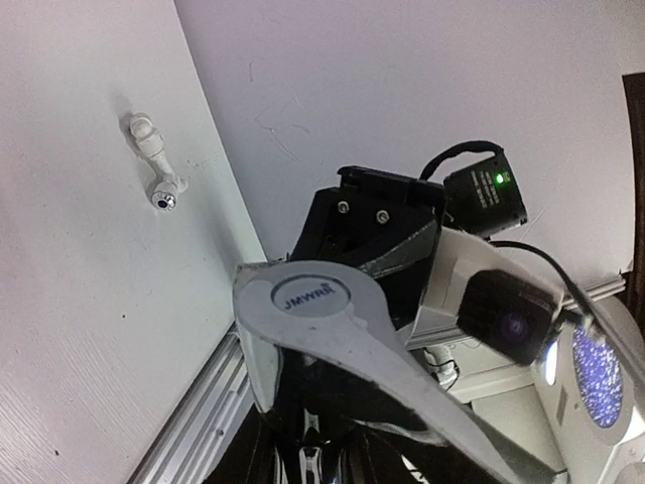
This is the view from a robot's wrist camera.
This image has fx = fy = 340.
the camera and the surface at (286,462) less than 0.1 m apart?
yes
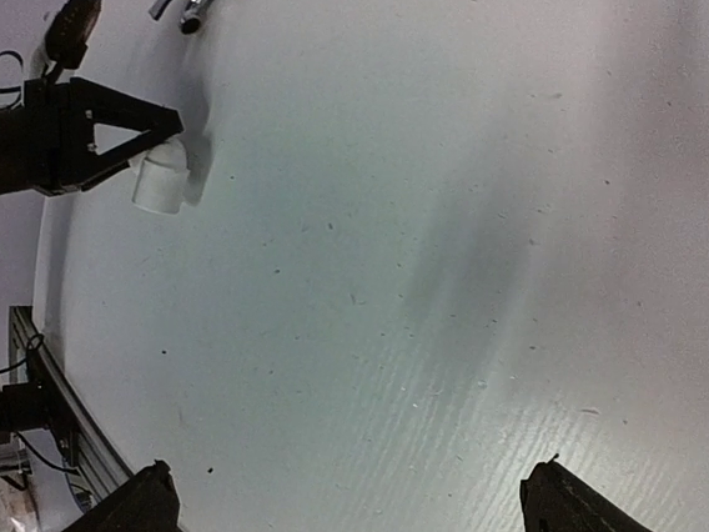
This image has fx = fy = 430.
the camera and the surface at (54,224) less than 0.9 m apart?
yes
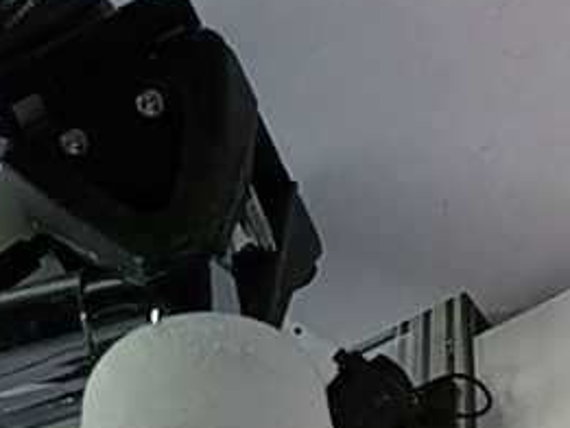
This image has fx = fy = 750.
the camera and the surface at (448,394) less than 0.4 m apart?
no
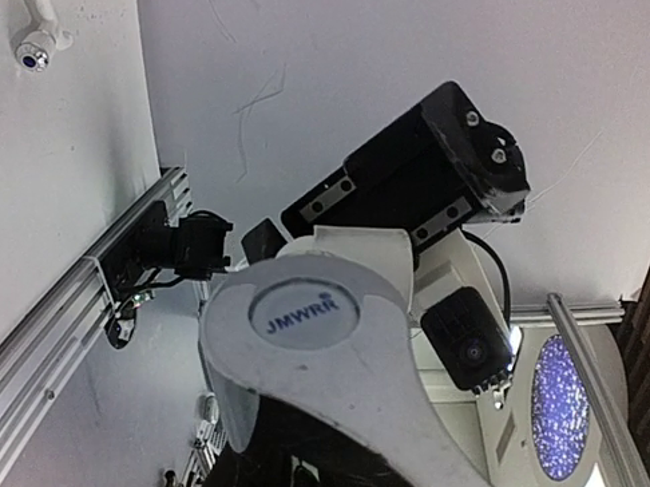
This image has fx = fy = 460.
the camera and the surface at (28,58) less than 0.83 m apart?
yes
